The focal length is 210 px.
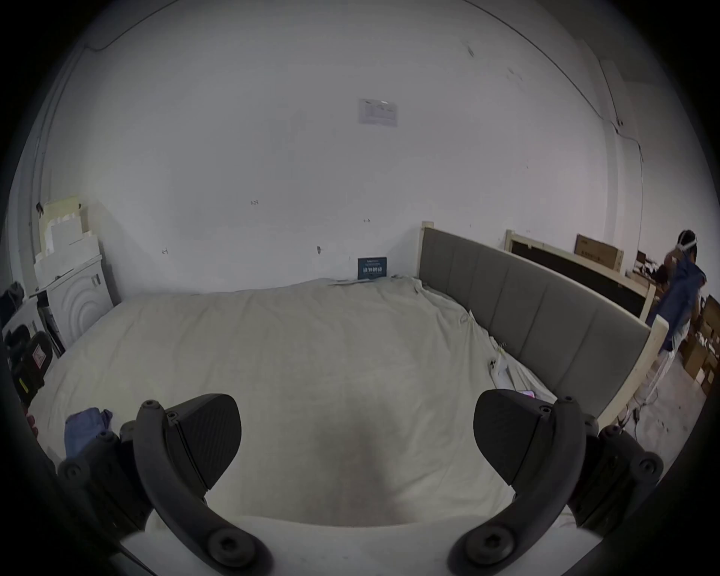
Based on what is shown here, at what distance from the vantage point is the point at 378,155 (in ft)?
3.334

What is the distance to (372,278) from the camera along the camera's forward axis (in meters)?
1.290

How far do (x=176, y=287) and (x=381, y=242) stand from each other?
1.319 meters

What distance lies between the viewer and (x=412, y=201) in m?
1.159

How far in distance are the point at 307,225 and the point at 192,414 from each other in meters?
1.128

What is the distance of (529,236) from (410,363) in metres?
1.763

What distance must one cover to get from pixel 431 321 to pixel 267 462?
676 mm

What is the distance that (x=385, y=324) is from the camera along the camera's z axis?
761 mm

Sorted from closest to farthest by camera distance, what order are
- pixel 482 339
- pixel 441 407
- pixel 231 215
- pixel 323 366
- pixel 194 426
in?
pixel 194 426 < pixel 441 407 < pixel 323 366 < pixel 482 339 < pixel 231 215

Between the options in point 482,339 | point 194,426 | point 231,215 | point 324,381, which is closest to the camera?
point 194,426

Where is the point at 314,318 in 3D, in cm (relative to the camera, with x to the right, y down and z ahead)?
(-17.8, 11.3, 80.1)

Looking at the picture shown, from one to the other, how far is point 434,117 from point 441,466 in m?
1.564

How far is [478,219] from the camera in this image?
1300 mm

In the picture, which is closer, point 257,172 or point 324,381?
point 324,381

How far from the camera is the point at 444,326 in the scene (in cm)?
72.3

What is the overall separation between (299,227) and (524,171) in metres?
1.766

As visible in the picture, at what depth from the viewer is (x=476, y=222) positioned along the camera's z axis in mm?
1301

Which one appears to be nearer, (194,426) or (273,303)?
(194,426)

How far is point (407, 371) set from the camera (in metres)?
0.551

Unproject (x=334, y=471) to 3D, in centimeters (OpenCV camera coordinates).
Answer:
(-4.9, 34.7, 30.7)

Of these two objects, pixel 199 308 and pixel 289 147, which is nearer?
pixel 199 308

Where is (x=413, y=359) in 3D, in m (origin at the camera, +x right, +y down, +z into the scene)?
(0.155, 0.208, 0.592)

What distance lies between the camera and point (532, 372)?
17.80 inches
